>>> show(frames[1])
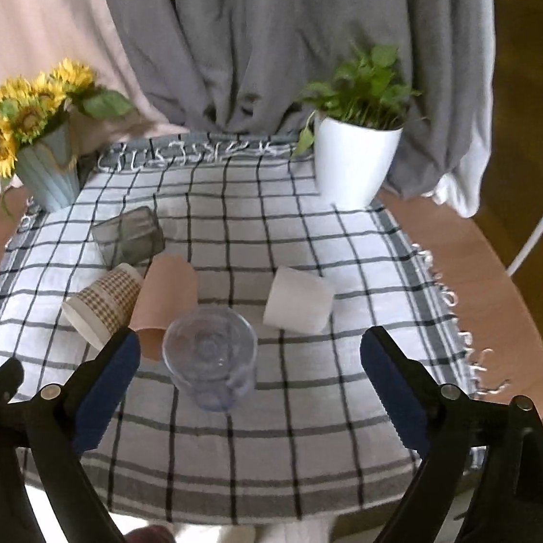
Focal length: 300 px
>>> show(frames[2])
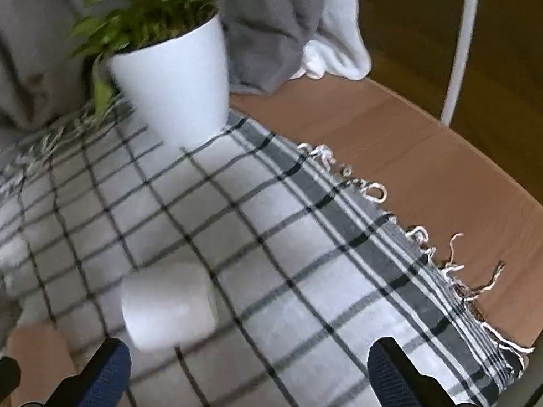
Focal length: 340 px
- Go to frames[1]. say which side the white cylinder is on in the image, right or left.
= right
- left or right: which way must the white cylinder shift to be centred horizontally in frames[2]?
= right
